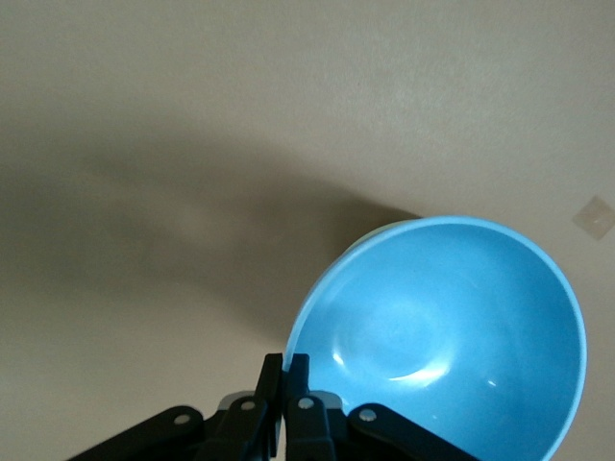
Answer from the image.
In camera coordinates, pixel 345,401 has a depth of 18.0 cm.
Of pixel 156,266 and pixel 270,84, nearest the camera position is pixel 270,84.
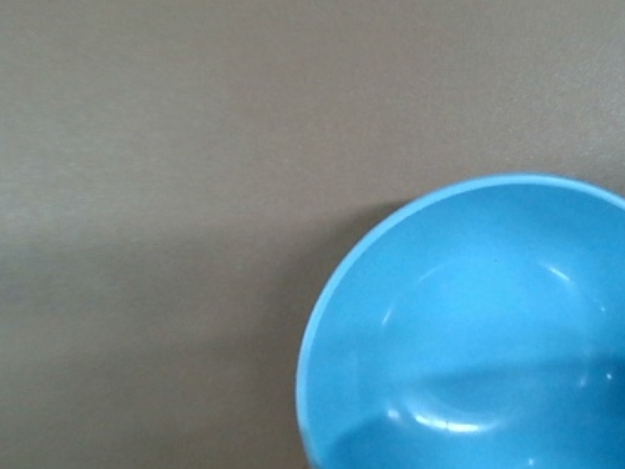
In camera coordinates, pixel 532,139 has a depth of 21.5 cm.
